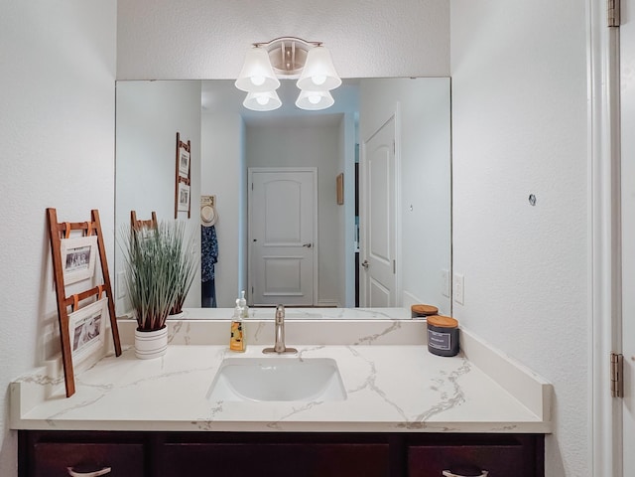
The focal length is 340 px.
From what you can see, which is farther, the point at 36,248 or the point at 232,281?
the point at 232,281

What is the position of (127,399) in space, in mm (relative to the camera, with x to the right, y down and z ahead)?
(-524, 444, 937)

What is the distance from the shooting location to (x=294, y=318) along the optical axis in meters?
1.45

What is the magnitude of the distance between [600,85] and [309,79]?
38.2 inches

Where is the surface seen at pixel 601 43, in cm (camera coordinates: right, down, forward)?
(57, -39, 68)

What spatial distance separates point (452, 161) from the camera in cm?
139

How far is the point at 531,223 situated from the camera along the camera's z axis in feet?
2.93

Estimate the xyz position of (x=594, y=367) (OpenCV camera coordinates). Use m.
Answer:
(0.56, 0.26, 0.69)

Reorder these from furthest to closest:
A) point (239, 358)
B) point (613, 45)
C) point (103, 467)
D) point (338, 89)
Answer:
point (338, 89), point (239, 358), point (103, 467), point (613, 45)

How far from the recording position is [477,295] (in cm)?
119

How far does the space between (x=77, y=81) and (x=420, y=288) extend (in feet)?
4.92

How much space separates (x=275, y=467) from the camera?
0.85 metres

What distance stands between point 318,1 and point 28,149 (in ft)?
3.91

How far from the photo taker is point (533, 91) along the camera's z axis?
889 millimetres

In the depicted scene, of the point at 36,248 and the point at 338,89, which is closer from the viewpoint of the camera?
the point at 36,248

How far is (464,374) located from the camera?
1.11 m

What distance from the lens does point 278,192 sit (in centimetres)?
157

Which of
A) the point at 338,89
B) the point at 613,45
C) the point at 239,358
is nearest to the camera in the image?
the point at 613,45

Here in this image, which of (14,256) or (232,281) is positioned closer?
(14,256)

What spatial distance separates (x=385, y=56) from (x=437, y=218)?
28.0 inches

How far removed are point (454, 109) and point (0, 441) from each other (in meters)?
1.77

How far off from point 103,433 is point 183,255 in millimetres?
721

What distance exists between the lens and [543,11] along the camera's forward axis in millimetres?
855
